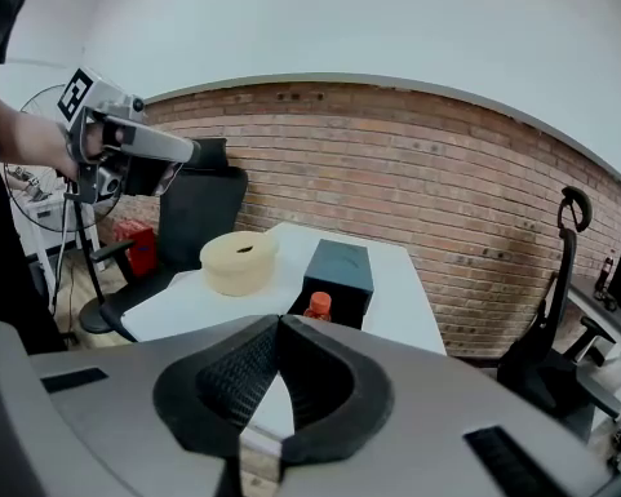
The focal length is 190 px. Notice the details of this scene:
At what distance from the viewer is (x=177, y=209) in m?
0.88

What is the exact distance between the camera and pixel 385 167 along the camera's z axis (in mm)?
821

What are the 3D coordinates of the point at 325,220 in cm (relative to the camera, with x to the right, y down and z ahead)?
(7.8, -13.8, 95.8)

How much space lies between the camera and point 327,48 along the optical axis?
564 millimetres

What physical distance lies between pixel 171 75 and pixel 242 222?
3.292 feet

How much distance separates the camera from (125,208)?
1.30m

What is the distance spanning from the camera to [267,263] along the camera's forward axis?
475mm

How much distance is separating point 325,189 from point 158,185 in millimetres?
784

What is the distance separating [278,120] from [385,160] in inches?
21.50

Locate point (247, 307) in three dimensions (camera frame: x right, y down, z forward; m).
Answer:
(-0.132, 0.130, 0.401)

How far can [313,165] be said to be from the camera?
879 mm

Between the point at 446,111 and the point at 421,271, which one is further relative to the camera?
the point at 421,271

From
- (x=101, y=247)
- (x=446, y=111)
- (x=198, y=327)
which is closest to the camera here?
(x=198, y=327)

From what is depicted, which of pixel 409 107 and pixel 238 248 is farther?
pixel 409 107

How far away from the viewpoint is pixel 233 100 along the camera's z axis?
2.692ft

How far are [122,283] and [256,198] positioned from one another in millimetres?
1543

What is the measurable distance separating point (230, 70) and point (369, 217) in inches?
38.57

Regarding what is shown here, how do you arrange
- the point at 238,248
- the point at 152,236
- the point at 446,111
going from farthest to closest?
1. the point at 152,236
2. the point at 446,111
3. the point at 238,248

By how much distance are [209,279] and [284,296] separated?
18.0 cm

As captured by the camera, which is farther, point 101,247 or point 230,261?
point 101,247

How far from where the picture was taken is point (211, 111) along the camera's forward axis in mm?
861

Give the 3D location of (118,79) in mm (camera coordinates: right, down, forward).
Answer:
(-1436, -1283, 714)

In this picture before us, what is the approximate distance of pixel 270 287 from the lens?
48.3 centimetres
